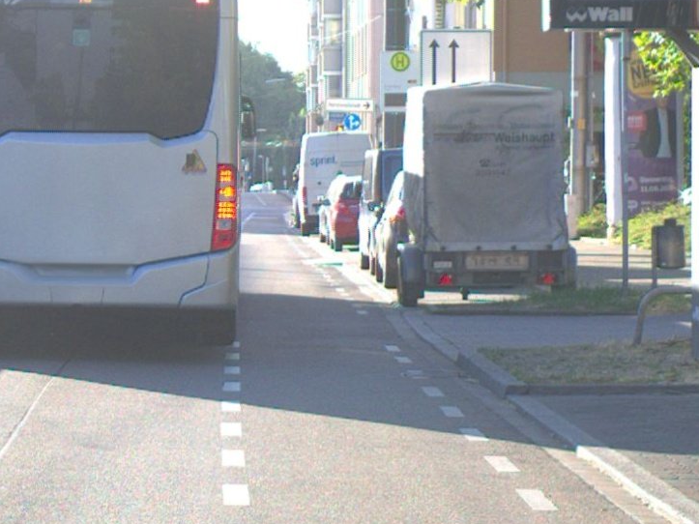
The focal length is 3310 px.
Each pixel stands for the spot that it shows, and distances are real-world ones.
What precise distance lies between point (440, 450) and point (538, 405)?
3.66 m

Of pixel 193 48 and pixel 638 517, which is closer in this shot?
pixel 638 517

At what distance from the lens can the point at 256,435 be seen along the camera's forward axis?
19352 mm

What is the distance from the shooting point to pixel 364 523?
14577mm

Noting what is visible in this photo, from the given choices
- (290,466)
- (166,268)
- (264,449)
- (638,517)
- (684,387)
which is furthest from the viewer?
(166,268)

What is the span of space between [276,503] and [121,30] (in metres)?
10.6

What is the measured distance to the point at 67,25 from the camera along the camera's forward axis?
83.4ft

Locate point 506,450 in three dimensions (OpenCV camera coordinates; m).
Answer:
(0.87, 1.05, 18.65)

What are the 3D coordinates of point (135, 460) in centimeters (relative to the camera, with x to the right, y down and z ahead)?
(-112, 103, 1738)

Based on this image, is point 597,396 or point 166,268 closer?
point 597,396

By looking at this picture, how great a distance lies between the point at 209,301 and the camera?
2543 cm

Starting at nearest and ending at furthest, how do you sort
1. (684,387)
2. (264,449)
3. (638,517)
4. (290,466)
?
1. (638,517)
2. (290,466)
3. (264,449)
4. (684,387)

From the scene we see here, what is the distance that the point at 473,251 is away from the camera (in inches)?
1475

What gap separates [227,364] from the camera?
85.4 feet

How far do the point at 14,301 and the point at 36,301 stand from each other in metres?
0.17

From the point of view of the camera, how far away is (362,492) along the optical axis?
15941 millimetres

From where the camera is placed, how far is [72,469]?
16703 millimetres

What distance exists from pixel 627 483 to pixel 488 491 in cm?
104

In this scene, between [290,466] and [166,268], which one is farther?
[166,268]

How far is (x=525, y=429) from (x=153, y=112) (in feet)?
20.3

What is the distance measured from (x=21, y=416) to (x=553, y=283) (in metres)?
18.0

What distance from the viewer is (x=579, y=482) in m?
16.7

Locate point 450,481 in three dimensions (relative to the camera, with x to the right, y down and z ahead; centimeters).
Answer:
(50, 109, 1656)
